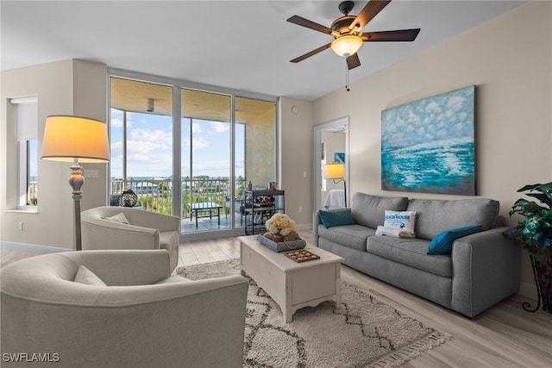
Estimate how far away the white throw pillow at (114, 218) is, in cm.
273.6
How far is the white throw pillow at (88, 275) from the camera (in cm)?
110.8
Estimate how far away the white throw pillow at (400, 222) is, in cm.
295.5
